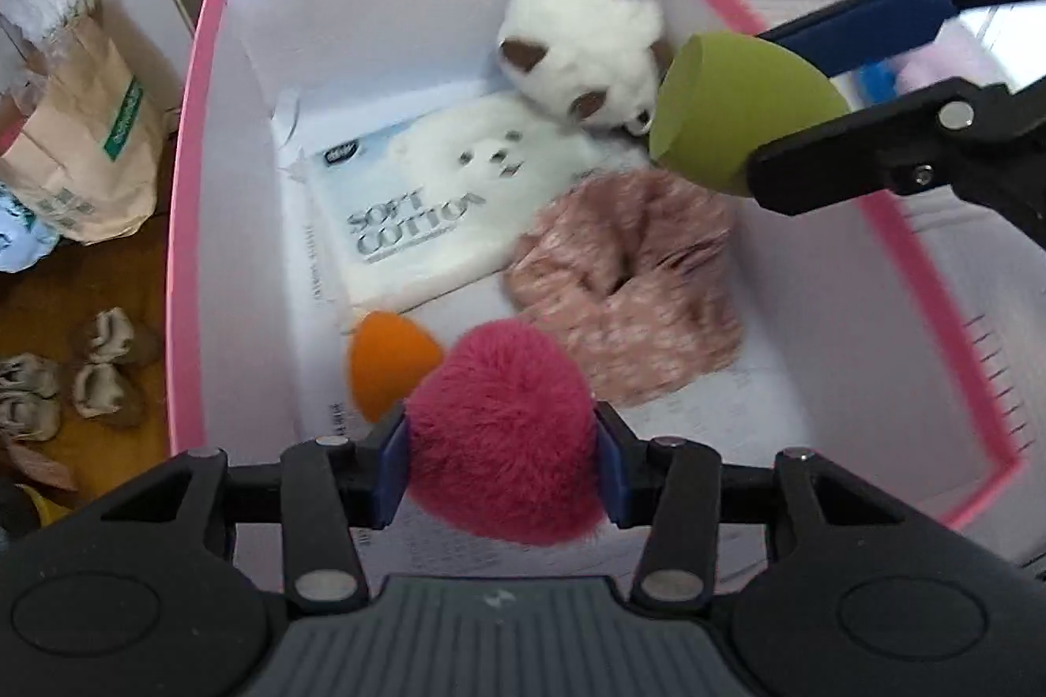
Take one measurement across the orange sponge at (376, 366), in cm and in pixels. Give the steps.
Actual size ≈ 3.6 cm
Edges: (351, 392), (418, 325)
Apparent size = √((418 - 351)² + (392 - 325)²) = 95 px
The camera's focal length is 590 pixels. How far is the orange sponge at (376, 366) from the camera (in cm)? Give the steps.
Depth = focal length × actual size / apparent size = 590 × 3.6 / 95 = 22.4 cm
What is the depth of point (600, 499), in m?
0.128
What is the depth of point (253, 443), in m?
0.162
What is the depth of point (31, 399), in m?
0.866
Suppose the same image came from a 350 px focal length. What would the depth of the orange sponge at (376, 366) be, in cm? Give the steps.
Depth = focal length × actual size / apparent size = 350 × 3.6 / 95 = 13.3 cm
